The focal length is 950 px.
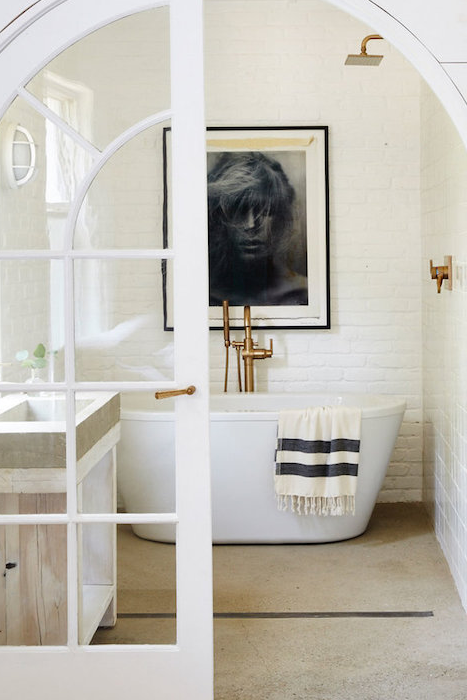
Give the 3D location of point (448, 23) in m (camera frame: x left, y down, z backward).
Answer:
(-0.55, -0.84, -2.36)

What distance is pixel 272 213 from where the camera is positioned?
496 centimetres

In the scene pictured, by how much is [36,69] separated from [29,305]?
0.61 meters

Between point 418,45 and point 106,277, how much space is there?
1.00 metres

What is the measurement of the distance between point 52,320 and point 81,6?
81 cm

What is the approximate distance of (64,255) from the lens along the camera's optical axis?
2472mm

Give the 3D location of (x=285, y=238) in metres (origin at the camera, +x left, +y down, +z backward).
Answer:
(-0.27, -0.59, -4.97)

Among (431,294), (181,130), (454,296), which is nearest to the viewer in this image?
(181,130)

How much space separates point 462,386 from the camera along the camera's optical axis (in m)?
3.68

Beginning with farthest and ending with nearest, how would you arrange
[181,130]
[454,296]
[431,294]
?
1. [431,294]
2. [454,296]
3. [181,130]

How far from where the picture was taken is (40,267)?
249cm

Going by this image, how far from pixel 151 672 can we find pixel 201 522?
405 millimetres

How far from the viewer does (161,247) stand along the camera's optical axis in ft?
8.13

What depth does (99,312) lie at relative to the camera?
2495 mm

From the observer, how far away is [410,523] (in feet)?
15.5

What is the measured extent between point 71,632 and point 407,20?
180cm

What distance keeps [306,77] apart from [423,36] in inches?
102

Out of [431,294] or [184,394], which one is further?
[431,294]

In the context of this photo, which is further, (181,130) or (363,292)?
(363,292)

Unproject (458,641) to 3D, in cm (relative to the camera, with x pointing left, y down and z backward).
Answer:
(-78, 100, -334)

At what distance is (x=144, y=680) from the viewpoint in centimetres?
256

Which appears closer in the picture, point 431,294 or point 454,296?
point 454,296

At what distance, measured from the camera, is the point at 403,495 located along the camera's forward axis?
507 cm
